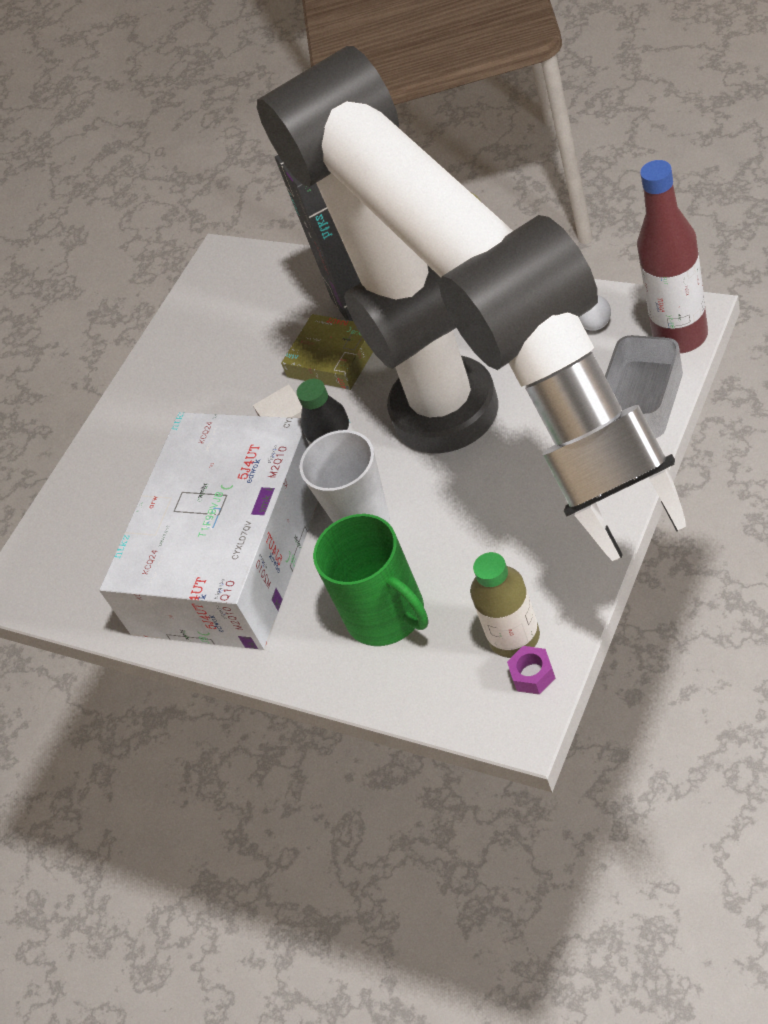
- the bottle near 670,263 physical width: 0.2 feet.
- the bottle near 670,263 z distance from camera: 4.9 feet.
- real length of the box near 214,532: 0.8 feet.
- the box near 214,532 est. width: 0.6 feet.
